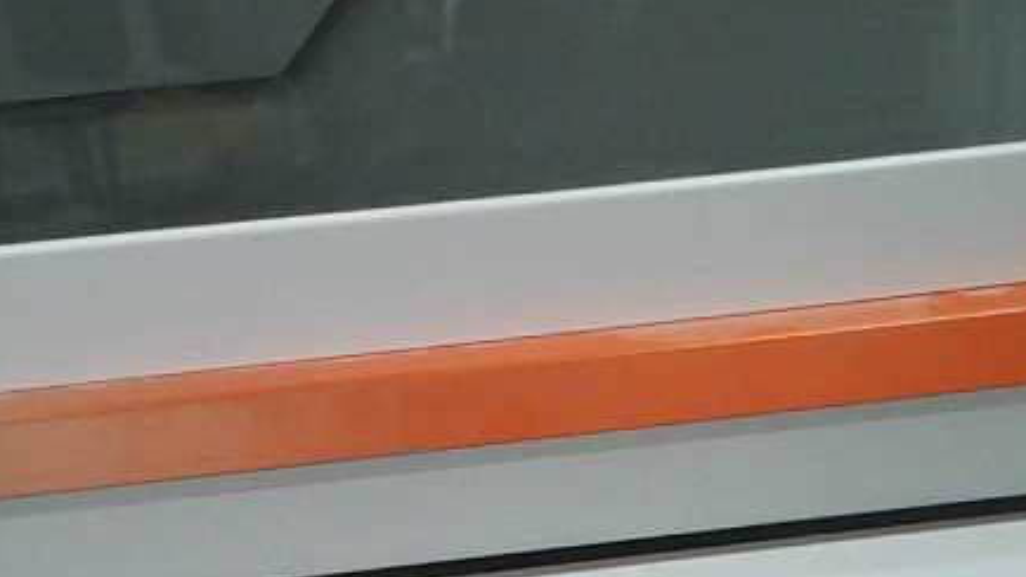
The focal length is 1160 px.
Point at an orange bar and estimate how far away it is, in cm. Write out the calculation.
Pixel: (114, 433)
Opposite edges: (668, 324), (679, 421)
Apparent span = √((679 − 668)² + (421 − 324)²) = 98 px
Physical span ≈ 2.6 cm
Distance from the camera = focal length × physical span ÷ apparent span = 1160 × 2.6 ÷ 98 = 30.8 cm
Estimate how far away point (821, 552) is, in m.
0.326
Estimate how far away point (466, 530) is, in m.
0.327
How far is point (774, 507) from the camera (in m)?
0.332
